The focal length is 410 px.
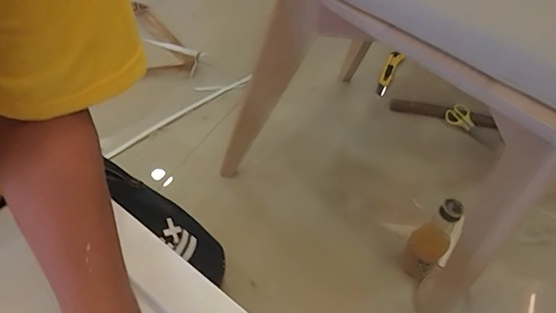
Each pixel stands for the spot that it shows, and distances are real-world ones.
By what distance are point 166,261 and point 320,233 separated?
381 millimetres

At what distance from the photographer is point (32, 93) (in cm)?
29.0

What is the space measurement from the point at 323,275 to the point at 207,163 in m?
0.32

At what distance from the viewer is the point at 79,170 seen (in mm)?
326

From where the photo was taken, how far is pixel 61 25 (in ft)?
0.94

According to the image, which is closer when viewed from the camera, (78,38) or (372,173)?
(78,38)

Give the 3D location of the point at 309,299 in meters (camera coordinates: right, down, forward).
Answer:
(0.050, 0.230, 0.658)

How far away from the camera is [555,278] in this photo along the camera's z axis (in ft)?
2.31

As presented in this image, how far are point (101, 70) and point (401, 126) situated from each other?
2.421 feet

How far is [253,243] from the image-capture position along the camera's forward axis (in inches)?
28.76

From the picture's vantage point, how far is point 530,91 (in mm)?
343

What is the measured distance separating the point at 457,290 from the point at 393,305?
12.0 centimetres

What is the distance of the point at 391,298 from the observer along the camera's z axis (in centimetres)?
65.9

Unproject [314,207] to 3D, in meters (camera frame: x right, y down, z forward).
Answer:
(0.068, 0.096, 0.775)

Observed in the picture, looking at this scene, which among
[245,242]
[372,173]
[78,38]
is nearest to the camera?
[78,38]

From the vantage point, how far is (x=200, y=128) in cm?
88.3

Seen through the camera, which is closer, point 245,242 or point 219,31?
point 245,242

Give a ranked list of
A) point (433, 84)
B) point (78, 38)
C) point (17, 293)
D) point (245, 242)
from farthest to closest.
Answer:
point (433, 84)
point (245, 242)
point (17, 293)
point (78, 38)

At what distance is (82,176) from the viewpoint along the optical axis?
327mm

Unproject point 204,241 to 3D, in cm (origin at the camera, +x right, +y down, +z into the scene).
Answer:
(-11.2, 12.8, 62.1)

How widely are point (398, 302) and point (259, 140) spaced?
41.7 centimetres

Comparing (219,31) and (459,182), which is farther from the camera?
(219,31)
